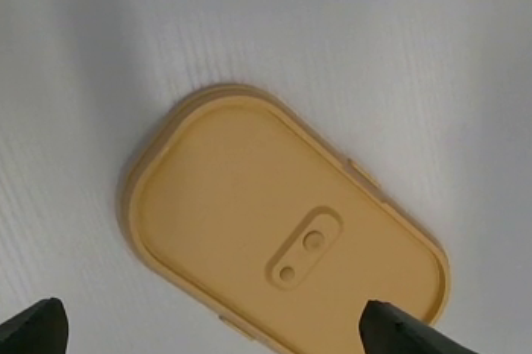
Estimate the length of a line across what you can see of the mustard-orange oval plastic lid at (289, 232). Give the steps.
Physical size ~ 10.0 cm
Endpoints: (220, 316), (349, 161)
Size in pixels = sqrt((349 - 220)**2 + (316 - 161)**2) = 202 px
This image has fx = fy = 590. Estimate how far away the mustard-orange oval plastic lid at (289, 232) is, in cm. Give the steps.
Distance = focal length * physical size / size in pixels = 590 * 10.0 / 202 = 29.2 cm
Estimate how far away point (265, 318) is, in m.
0.31
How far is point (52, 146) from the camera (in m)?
0.27
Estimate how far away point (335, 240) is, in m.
0.30
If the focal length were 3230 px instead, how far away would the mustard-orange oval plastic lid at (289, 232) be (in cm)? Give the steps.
Distance = focal length * physical size / size in pixels = 3230 * 10.0 / 202 = 159.9 cm
